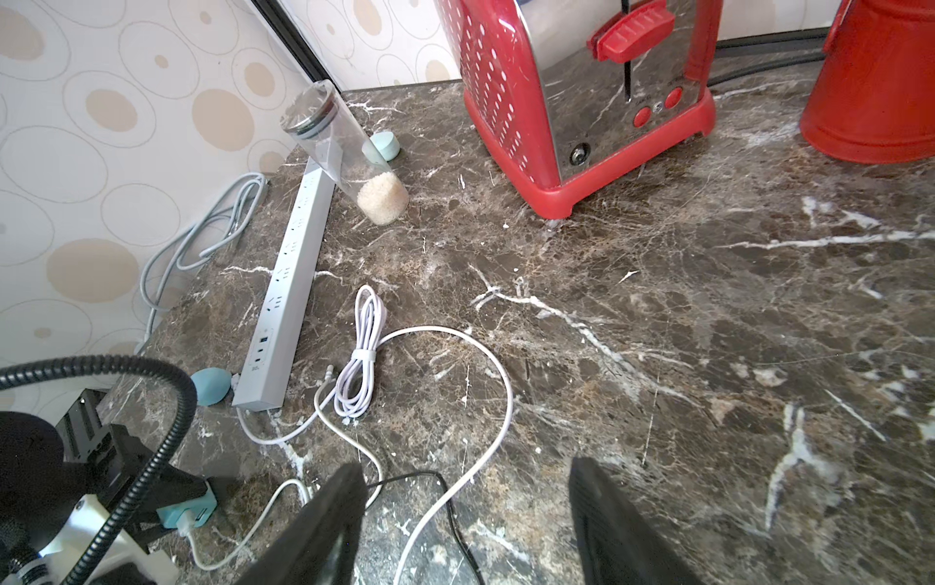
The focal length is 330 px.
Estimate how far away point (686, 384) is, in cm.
23.0
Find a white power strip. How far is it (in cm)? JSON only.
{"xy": [268, 364], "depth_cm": 37.0}
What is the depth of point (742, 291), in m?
0.242
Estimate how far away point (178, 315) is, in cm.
57.1
